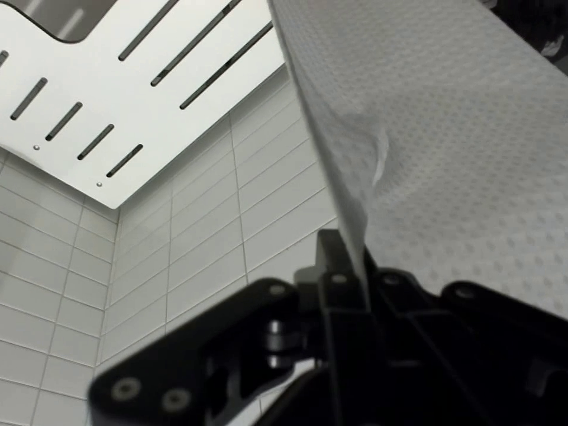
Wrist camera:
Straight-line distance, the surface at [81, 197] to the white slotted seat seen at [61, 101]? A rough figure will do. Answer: About 338 mm
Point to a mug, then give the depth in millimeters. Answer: Not in frame
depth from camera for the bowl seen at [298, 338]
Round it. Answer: Not found
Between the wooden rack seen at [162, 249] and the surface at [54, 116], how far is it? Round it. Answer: Not in frame
